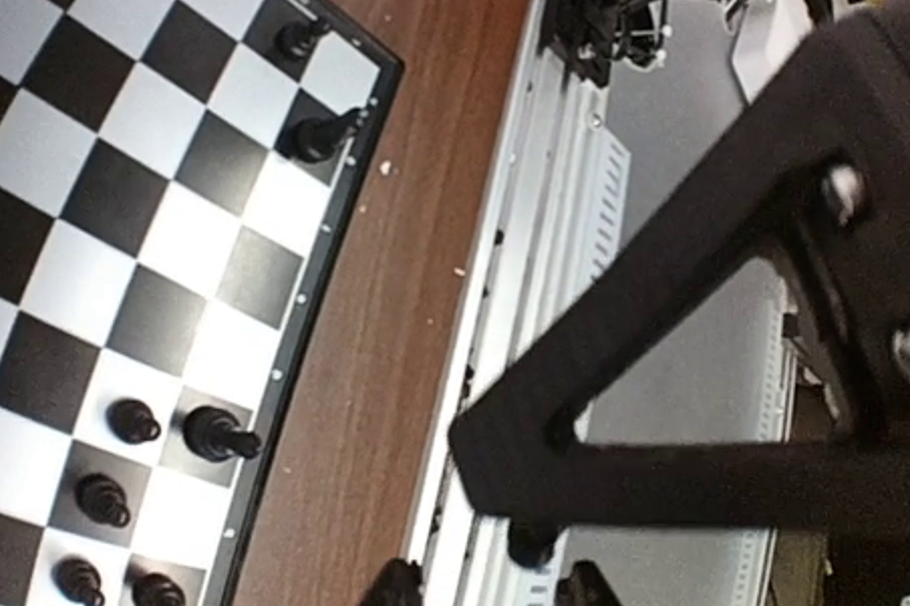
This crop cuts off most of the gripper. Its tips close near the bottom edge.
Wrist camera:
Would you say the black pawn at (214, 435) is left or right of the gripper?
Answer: From what I can see, left.
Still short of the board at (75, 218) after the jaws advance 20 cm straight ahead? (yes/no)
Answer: no
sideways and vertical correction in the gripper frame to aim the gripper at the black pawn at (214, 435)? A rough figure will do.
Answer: It's 9 cm to the left and 6 cm down.
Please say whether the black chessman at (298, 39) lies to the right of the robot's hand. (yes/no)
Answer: no
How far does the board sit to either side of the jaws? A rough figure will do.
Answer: My estimate is 14 cm to the left.
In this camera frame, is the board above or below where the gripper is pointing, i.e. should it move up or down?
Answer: Head up to aim at the board.
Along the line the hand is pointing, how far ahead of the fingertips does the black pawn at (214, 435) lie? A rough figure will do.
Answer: 10 cm in the pointing direction.
